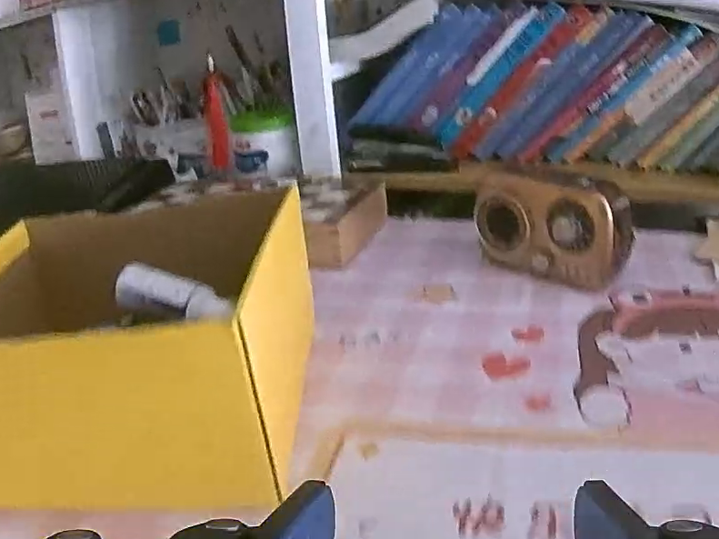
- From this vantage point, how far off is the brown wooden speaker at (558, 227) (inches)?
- approx. 21.6 inches
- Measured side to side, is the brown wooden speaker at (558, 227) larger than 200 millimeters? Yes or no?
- no
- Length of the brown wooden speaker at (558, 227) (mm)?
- approx. 141 millimeters
